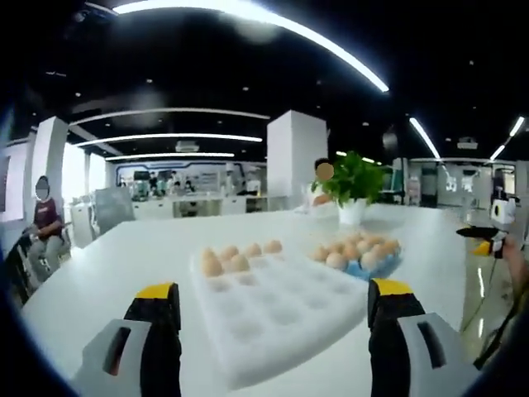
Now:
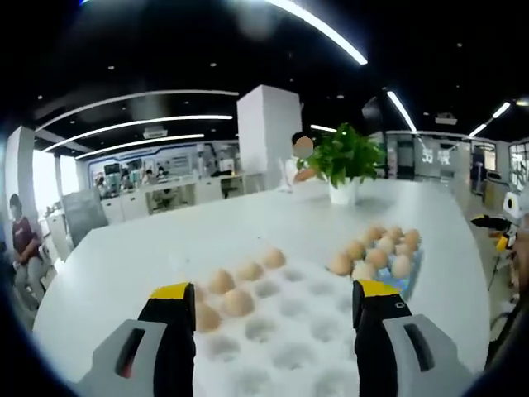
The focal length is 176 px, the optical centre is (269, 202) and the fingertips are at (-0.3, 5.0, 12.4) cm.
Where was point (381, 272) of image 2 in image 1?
[351, 262]
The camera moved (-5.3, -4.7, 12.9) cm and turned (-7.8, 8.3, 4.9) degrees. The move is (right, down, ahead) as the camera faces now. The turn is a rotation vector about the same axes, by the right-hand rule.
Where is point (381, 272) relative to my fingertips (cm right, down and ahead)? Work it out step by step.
Match in image 1: (351, 262)
Lens distortion: too large to triangulate
Estimated depth ≈ 21.9 cm
Right of the camera ≈ 17.5 cm
Down from the camera ≈ 11.0 cm
Offset = (right, down, depth) − fingertips = (17.5, 11.0, 21.9) − (-0.3, 5.0, 12.4) = (17.8, 6.0, 9.5) cm
Between the fingers? no
